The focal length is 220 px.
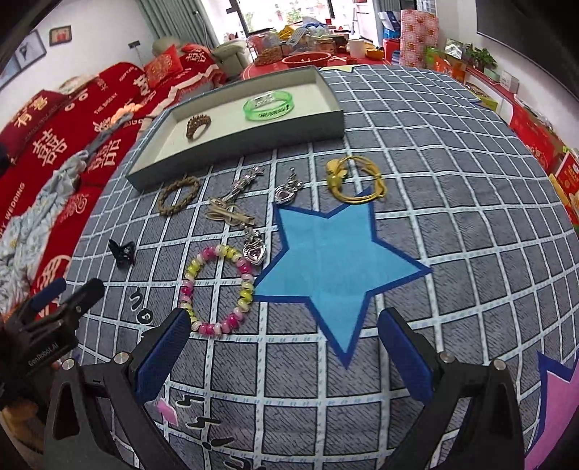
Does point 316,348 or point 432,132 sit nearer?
point 316,348

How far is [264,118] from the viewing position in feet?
0.866

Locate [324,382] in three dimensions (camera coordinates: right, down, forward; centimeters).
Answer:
(2.5, 8.3, 11.7)

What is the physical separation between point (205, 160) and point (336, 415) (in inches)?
10.79

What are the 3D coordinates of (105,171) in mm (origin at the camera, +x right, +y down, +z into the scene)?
(-789, -336, 707)

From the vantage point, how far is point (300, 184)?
194 millimetres

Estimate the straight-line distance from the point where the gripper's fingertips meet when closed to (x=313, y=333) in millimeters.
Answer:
26

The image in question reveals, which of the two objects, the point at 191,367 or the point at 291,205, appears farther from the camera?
the point at 291,205

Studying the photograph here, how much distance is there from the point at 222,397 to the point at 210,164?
9.51 inches

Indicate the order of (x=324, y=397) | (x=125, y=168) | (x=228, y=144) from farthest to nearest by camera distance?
1. (x=125, y=168)
2. (x=228, y=144)
3. (x=324, y=397)

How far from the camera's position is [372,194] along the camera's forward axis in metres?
0.174

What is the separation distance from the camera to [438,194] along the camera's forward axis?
0.160 meters

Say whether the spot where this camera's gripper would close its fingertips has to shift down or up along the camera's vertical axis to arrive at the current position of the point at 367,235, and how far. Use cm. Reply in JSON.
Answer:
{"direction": "up", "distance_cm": 4.5}

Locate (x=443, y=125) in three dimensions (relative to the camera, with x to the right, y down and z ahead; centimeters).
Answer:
(21.1, -16.0, 20.4)

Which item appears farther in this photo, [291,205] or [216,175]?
[216,175]

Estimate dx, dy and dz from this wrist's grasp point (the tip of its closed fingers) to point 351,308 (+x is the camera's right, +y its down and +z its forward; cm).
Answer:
(4.3, 0.3, 0.7)

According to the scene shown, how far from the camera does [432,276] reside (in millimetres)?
131

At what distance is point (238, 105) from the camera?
1.057 ft

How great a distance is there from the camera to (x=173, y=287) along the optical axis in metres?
0.174

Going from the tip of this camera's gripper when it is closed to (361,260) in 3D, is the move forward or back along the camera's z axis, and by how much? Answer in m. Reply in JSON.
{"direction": "forward", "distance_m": 0.021}

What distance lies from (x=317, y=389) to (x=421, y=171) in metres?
0.203

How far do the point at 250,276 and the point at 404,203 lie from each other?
0.447 ft

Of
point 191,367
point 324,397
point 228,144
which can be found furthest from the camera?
point 228,144

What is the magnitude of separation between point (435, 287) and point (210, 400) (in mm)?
175

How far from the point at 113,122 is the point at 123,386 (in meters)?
1.593

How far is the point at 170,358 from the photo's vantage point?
80 mm

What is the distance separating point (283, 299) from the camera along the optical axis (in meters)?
0.150
